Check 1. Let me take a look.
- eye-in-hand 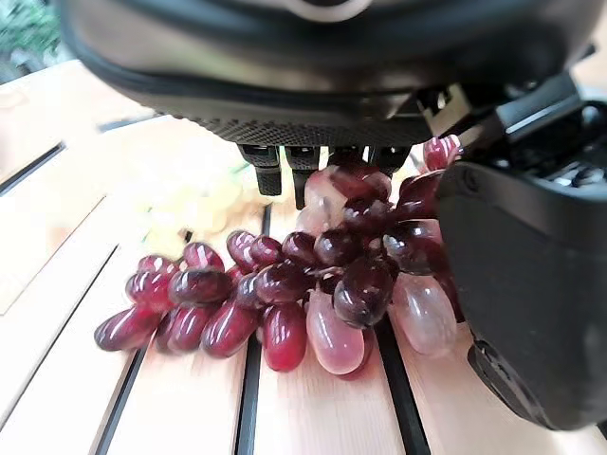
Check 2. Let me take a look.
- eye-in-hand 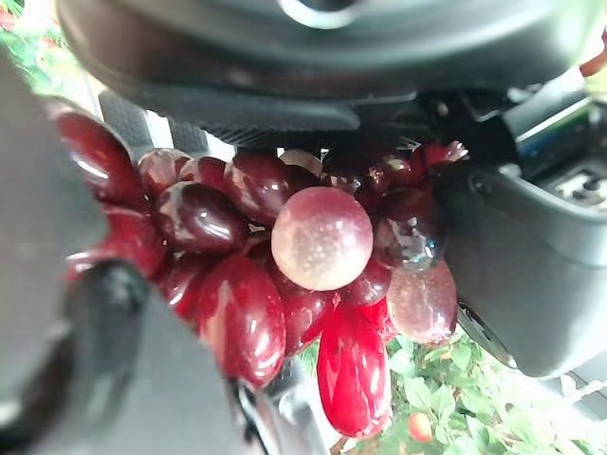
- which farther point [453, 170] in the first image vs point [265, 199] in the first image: point [265, 199] in the first image
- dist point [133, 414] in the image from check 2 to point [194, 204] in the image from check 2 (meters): 0.047
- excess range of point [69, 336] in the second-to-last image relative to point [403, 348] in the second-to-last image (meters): 0.051
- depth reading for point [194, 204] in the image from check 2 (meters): 0.074
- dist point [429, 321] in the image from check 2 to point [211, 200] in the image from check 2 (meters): 0.069
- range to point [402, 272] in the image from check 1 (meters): 0.115
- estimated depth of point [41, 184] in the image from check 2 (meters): 0.044
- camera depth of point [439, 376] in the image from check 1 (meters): 0.122
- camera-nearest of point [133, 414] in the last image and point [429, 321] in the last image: point [133, 414] in the last image
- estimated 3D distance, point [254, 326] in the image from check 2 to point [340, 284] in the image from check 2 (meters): 0.022
